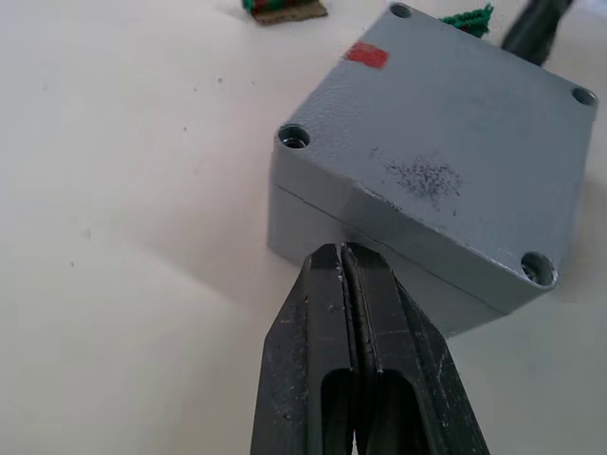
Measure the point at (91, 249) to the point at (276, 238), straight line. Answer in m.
0.064m
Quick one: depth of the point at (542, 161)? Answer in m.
0.095m
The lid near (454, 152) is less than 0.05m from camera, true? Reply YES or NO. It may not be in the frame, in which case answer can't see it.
NO
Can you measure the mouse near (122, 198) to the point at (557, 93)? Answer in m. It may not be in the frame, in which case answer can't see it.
can't see it
